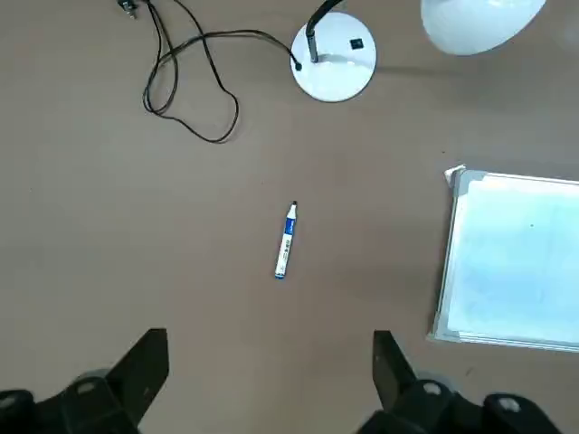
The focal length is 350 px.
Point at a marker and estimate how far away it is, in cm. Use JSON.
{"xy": [290, 219], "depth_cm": 60.2}
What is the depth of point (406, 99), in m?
0.584
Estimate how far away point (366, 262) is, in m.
0.612
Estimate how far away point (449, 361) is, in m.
0.622
